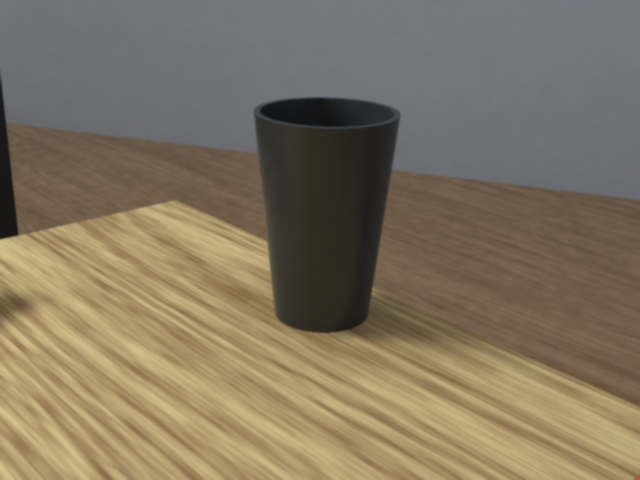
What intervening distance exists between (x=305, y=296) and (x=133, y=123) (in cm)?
415.6

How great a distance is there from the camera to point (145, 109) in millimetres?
4349

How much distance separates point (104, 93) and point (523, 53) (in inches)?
86.24

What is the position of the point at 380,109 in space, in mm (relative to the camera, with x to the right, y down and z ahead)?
(31, -68, 429)

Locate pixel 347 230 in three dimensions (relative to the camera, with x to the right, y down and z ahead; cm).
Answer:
(1.3, -0.5, 40.2)

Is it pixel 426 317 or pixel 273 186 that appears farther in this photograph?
pixel 426 317

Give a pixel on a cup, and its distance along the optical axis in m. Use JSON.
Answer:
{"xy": [324, 205], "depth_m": 0.394}

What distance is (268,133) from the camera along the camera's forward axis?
0.392 meters

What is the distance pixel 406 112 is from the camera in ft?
12.693

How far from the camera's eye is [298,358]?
1.314ft

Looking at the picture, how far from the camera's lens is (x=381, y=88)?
3.872 meters

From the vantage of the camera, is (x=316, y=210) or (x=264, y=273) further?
(x=264, y=273)

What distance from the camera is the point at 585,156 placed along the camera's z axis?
3655 millimetres

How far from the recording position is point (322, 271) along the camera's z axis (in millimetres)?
410

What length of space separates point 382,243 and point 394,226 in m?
0.198

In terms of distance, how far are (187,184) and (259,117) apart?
3.338 metres

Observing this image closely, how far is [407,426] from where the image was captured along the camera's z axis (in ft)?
1.142
